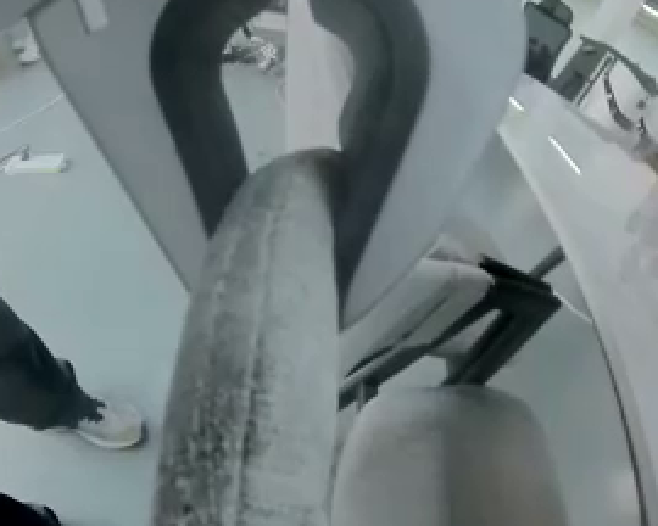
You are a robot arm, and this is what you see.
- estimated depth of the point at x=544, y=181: 369 mm
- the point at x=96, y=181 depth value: 1198 mm
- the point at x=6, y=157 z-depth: 1187 mm
